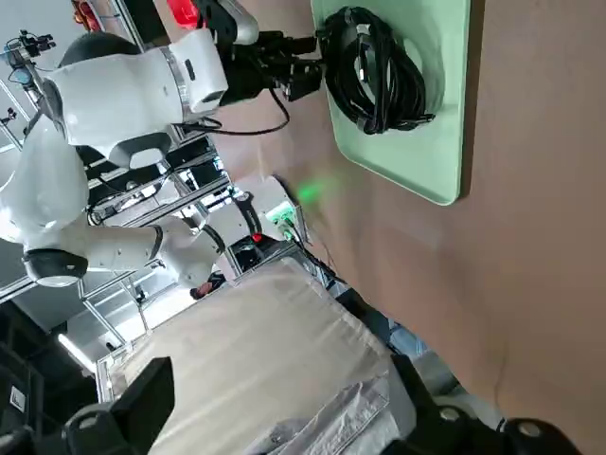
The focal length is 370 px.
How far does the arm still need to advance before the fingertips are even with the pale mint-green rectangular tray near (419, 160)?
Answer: Something like 37.4 centimetres.
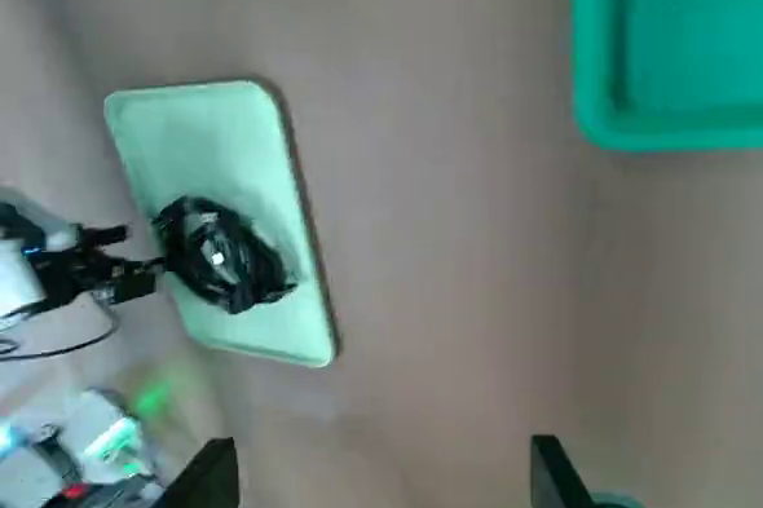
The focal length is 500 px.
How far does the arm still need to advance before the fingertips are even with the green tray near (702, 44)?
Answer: Something like 23.1 centimetres.
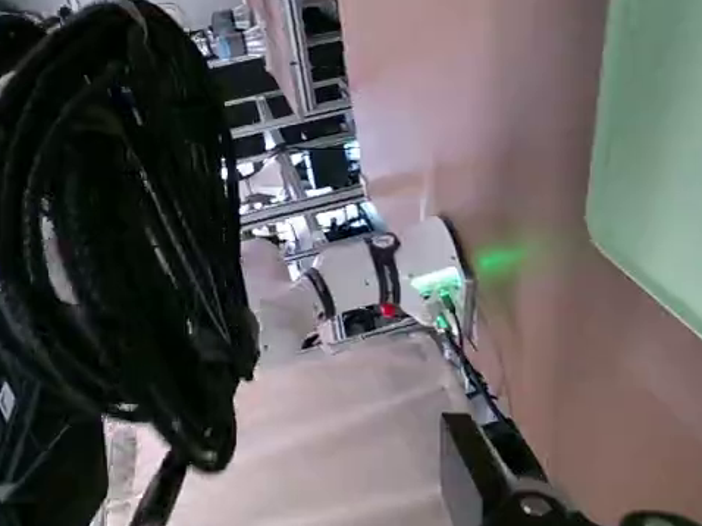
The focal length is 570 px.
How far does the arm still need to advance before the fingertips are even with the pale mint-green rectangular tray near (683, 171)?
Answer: Something like 28.1 centimetres.
